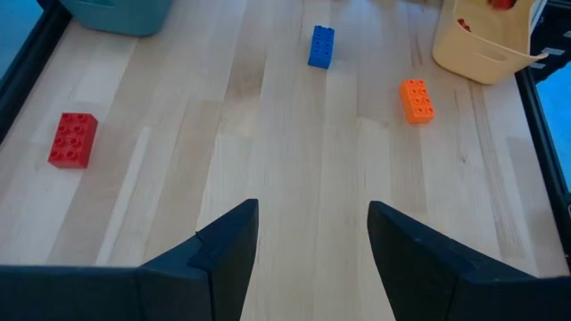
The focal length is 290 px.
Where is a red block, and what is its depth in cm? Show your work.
Position in the image: (70, 152)
Edges: (66, 168), (79, 113)
Size in the image = √((79 - 66)² + (168 - 113)²) = 57 px
Real size ≈ 6.7 cm
Distance = focal length · real size / size in the image = 290 · 6.7 / 57 = 34.1 cm
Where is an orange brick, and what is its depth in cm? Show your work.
Position in the image: (417, 102)
Edges: (410, 80), (422, 123)
Size in the image = √((422 - 410)² + (123 - 80)²) = 45 px
Real size ≈ 6.8 cm
Distance = focal length · real size / size in the image = 290 · 6.8 / 45 = 43.8 cm
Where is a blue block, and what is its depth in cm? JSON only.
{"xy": [324, 34], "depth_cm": 44.8}
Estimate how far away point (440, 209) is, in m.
0.375
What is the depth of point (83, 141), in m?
0.332
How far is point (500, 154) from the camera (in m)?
0.421
